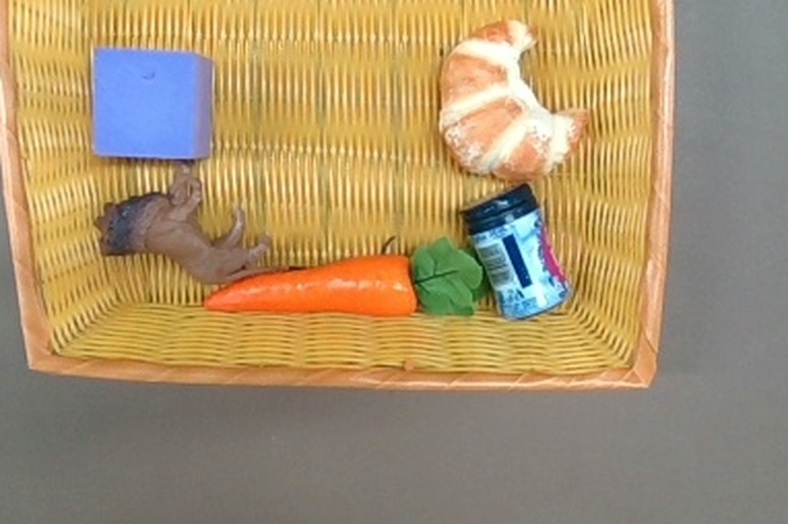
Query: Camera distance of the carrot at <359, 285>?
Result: 51.2 cm
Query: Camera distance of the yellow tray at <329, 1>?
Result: 50.8 cm
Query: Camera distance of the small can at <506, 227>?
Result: 49.3 cm
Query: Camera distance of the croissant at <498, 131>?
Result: 48.3 cm
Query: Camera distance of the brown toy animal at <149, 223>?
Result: 50.9 cm
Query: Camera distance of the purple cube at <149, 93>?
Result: 46.4 cm
